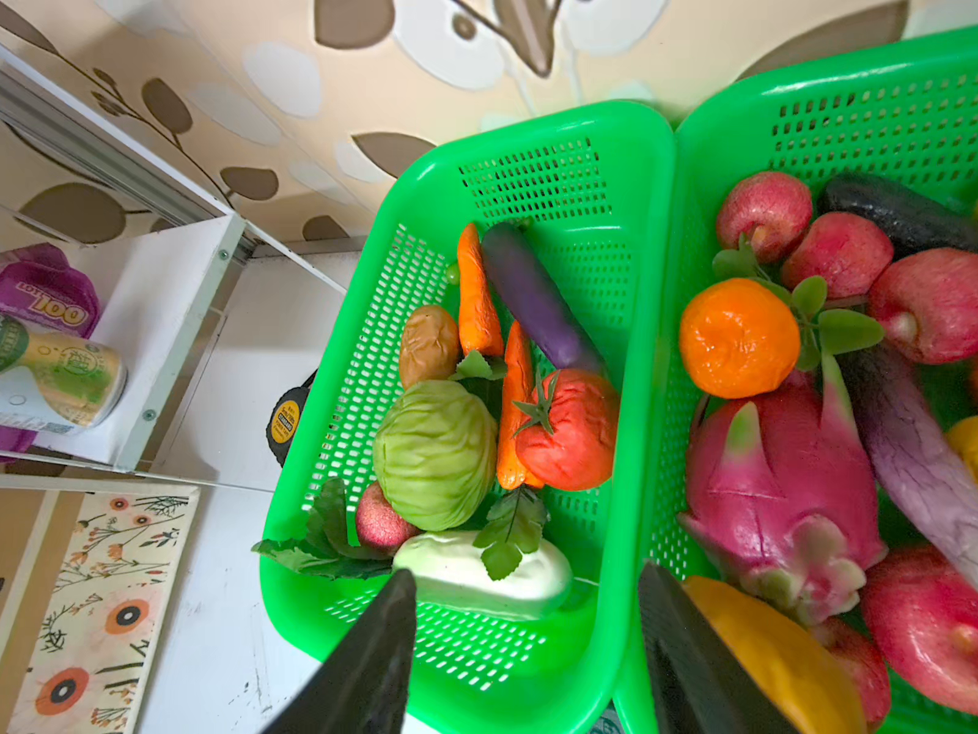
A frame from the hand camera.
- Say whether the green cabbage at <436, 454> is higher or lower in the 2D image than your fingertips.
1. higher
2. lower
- 1. higher
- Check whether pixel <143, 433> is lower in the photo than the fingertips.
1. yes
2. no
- 2. no
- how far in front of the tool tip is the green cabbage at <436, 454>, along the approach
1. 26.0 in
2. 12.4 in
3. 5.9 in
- 3. 5.9 in
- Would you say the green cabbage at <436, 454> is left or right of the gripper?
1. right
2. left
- 2. left
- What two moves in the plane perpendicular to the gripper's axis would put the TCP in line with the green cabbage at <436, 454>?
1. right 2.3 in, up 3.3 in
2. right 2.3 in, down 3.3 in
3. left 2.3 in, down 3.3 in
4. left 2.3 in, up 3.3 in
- 3. left 2.3 in, down 3.3 in
